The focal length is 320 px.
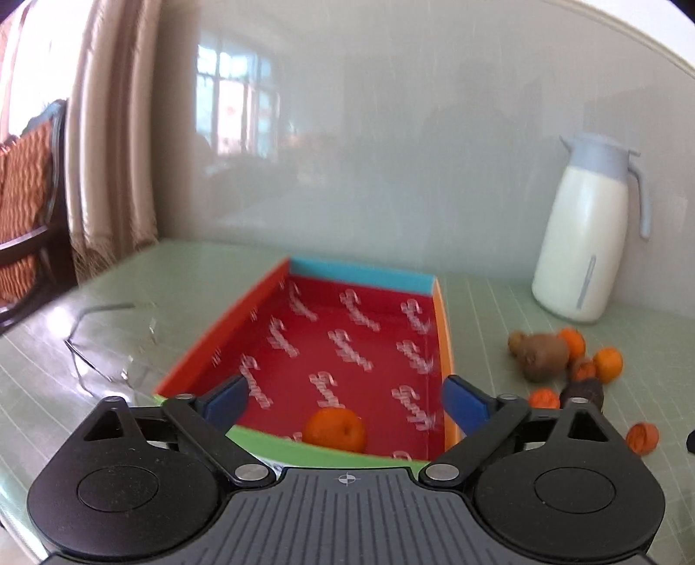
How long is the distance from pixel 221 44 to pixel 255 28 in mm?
77

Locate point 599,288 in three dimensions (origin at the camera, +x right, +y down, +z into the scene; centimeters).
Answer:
(35.6, -1.7, 35.6)

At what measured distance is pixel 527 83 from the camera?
377mm

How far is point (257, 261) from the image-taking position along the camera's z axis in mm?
503

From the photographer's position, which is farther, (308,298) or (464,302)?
(464,302)

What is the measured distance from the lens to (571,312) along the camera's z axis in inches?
15.01

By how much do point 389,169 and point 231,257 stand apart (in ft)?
0.98

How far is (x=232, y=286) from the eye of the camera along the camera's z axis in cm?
41.9

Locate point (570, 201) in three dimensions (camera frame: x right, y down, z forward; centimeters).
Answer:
(30.5, -13.5, 35.2)

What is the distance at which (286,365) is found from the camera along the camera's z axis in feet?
0.93

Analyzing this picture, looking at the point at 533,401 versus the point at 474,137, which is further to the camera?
the point at 474,137

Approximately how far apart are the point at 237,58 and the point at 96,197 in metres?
0.39

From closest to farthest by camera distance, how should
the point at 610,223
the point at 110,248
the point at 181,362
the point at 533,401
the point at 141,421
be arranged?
the point at 141,421 < the point at 181,362 < the point at 533,401 < the point at 610,223 < the point at 110,248

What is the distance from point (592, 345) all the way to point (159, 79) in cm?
92.9

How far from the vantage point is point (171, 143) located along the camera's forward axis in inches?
22.10

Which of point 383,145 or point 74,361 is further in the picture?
point 383,145

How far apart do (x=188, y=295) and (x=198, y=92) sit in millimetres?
435

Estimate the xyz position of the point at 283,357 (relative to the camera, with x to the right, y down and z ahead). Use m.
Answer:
(-0.058, 0.052, 0.291)

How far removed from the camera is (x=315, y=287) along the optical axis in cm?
37.1

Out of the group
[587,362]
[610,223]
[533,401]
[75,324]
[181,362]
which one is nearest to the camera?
[181,362]

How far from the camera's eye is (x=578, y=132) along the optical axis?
1.261 ft

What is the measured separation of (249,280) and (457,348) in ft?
0.93

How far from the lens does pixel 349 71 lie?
44.3 centimetres
